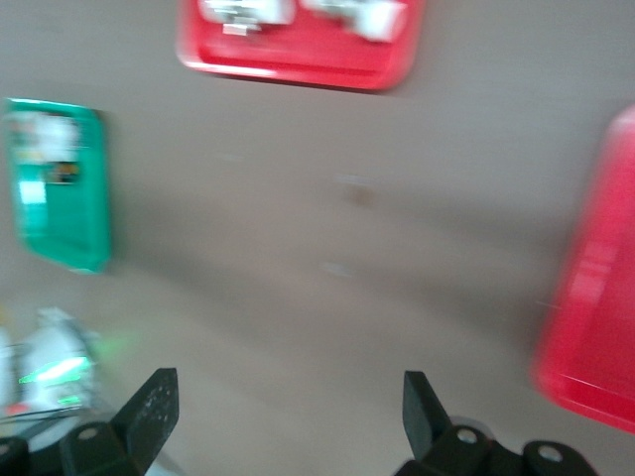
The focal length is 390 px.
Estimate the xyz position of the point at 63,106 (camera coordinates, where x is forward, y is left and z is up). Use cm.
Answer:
(73.1, 49.4, 25.6)

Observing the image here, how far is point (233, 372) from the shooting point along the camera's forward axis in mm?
714

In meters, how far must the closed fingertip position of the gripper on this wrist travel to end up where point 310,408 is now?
0.531

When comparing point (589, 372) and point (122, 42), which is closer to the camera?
point (589, 372)

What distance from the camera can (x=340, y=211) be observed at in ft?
1.781

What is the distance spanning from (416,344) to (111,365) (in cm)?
74.6

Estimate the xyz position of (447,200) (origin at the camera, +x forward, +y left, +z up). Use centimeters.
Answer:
(47.2, -15.7, 4.8)

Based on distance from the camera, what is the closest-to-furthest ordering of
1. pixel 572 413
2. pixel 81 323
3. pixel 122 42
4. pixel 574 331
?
pixel 574 331 < pixel 572 413 < pixel 122 42 < pixel 81 323

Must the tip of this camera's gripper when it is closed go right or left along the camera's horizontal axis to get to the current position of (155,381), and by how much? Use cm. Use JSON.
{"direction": "left", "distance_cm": 4.8}

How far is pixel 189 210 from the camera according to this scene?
2.228 ft

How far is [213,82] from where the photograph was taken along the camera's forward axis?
59.8 centimetres

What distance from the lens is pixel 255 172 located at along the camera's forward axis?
1.958 feet

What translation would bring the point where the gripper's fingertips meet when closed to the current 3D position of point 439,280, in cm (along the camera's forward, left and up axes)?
(33.4, -16.5, 0.7)

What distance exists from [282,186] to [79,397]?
32.80 inches

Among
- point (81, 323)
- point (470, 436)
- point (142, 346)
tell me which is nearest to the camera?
point (470, 436)

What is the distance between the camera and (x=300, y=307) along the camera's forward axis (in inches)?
24.06

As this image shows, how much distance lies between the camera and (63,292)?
0.936 m

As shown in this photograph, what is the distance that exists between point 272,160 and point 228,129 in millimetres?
94

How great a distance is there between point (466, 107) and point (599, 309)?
26.9cm

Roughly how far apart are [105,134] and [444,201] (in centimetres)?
65.0

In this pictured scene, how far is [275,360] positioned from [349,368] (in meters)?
0.140

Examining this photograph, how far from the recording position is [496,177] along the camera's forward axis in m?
0.441

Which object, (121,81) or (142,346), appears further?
(142,346)

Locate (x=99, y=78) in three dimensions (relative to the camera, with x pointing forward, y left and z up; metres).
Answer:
(0.718, 0.416, 0.304)

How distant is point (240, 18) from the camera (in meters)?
0.500

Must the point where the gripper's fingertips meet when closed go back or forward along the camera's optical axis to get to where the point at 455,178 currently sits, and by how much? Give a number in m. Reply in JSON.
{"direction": "forward", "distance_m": 0.299}

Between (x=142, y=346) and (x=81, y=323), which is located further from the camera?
(x=81, y=323)
